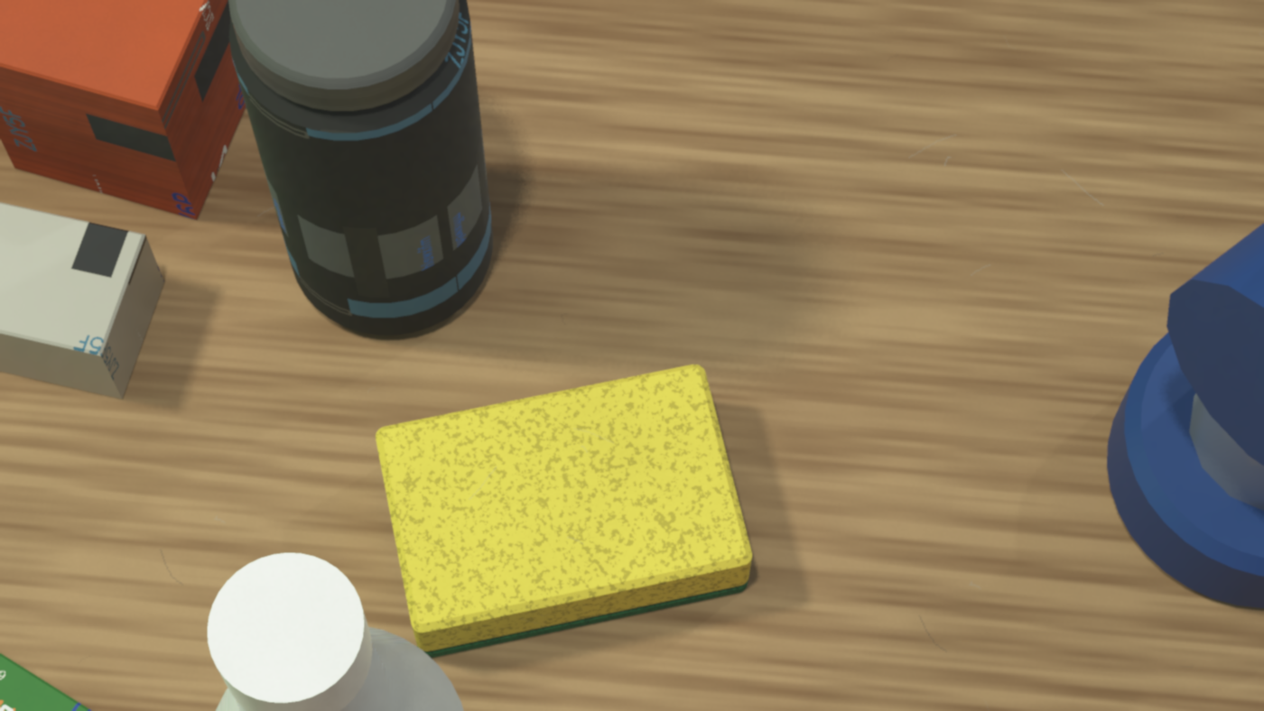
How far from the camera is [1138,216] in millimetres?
750

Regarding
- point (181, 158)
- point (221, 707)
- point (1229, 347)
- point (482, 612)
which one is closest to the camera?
point (221, 707)

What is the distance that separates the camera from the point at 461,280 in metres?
0.714

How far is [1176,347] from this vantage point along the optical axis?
62.2 cm

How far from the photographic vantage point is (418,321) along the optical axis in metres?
0.720

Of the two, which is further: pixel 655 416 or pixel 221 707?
pixel 655 416

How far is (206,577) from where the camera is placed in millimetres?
699

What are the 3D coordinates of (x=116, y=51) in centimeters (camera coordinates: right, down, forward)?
(-15.1, -8.9, 69.1)

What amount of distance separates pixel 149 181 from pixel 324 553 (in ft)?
0.428

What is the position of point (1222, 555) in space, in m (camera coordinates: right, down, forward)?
(0.168, 0.057, 0.669)

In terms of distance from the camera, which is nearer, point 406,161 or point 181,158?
point 406,161

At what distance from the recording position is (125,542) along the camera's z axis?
0.703m

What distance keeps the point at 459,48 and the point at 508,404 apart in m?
0.121

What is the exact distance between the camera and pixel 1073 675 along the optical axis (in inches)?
27.10

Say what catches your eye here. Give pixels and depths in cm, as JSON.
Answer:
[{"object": "sponge", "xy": [563, 510], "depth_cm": 67.9}]

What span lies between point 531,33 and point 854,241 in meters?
0.129

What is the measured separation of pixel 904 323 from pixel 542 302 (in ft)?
0.371

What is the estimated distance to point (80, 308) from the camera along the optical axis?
2.288 ft
